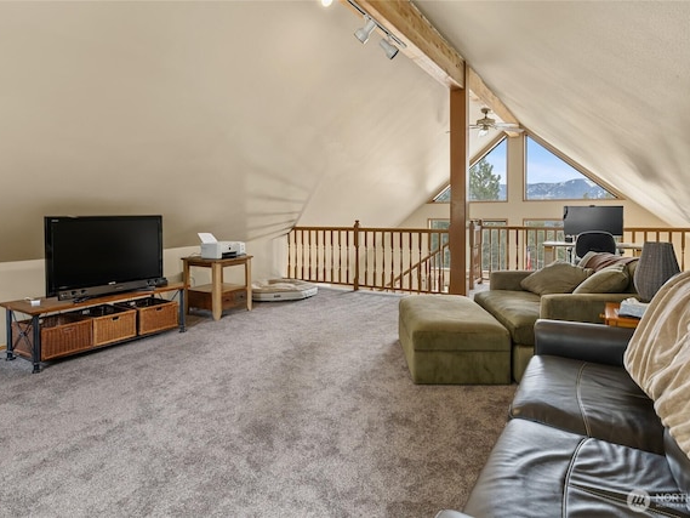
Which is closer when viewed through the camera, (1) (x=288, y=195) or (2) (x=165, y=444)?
(2) (x=165, y=444)

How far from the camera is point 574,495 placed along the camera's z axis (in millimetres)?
1121

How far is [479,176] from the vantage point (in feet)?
30.3

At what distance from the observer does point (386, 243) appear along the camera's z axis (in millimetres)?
9701

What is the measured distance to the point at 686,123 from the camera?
1936 mm

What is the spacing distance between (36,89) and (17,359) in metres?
1.98

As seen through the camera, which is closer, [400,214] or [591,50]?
[591,50]

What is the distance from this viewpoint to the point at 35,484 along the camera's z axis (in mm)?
1795

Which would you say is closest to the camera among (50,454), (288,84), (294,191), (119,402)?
(50,454)

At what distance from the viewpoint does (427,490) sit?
5.68 feet

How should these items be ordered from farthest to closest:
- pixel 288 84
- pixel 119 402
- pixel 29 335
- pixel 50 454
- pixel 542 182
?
pixel 542 182
pixel 288 84
pixel 29 335
pixel 119 402
pixel 50 454

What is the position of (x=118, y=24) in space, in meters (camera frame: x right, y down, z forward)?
(-1.30, -1.34, 2.61)

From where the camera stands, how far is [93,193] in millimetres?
3758

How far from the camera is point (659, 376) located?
145cm

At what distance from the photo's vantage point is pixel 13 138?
2.83 m

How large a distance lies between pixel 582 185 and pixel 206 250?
6999 mm

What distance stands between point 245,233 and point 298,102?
2.24 meters

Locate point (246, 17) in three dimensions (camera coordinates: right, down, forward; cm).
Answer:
(-69, -170, 319)

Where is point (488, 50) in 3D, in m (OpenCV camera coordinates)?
(1.17, -1.71, 3.69)

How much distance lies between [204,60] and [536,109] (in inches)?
133

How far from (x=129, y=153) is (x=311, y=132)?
6.70 ft

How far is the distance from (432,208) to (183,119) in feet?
22.5

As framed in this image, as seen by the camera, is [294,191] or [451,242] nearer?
[451,242]
